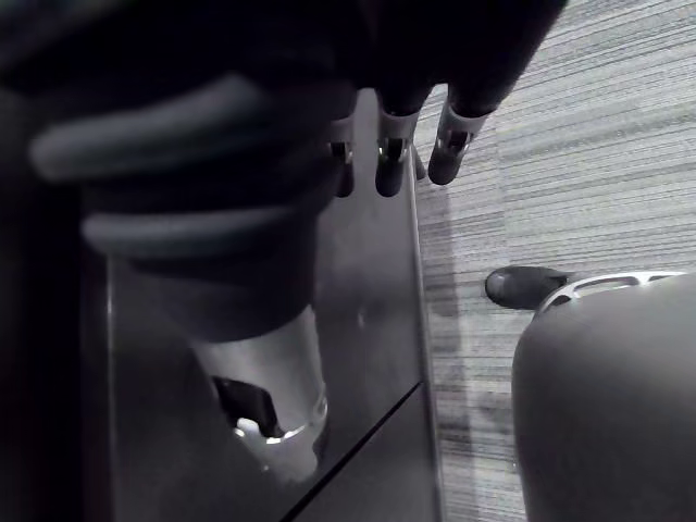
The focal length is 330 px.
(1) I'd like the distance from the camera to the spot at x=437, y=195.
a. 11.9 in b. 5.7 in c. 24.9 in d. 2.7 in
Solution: c.
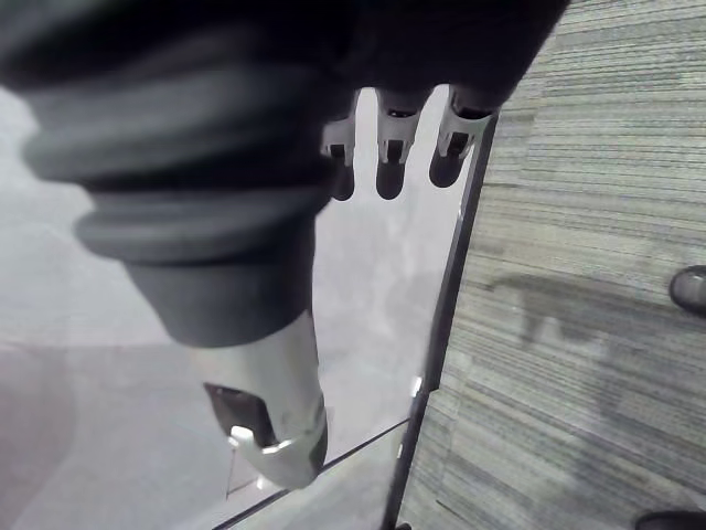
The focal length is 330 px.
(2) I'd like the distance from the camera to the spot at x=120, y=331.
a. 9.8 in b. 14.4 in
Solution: a.
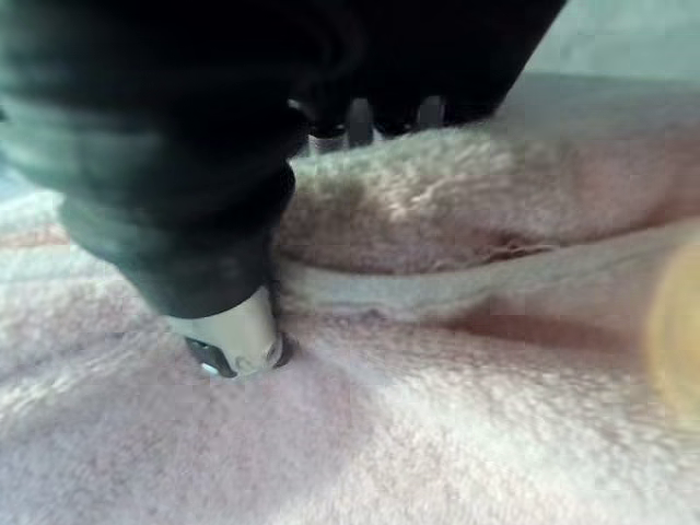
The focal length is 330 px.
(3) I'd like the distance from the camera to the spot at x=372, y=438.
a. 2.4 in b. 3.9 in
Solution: b.
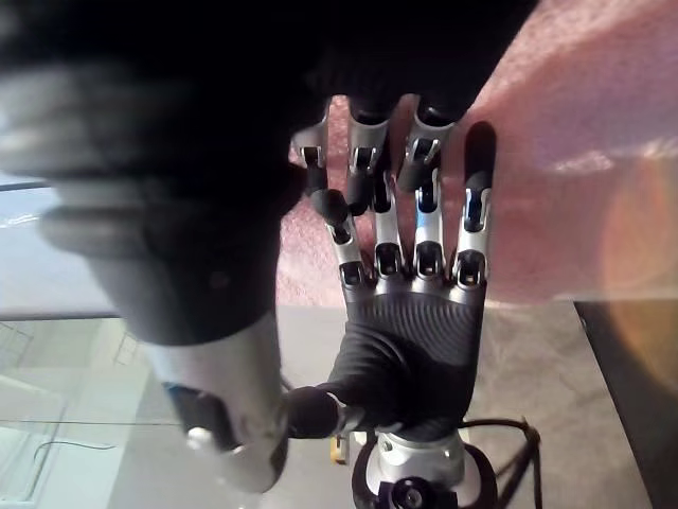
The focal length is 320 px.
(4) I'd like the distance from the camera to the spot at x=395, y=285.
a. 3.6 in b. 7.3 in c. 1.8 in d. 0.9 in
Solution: b.
